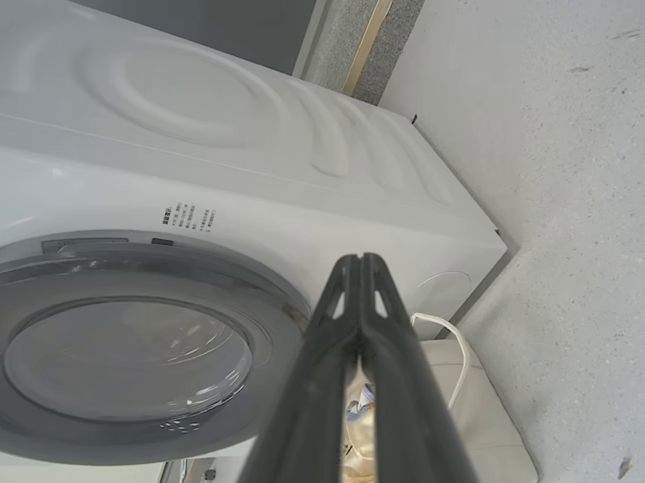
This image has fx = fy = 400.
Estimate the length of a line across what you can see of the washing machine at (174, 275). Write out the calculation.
Actual size ≈ 64.5 cm
Opposite edges: (174, 37), (174, 458)
Size in pixels = 458 − 37 = 421 px
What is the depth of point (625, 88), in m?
0.496
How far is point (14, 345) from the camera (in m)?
0.471
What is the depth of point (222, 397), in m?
0.625
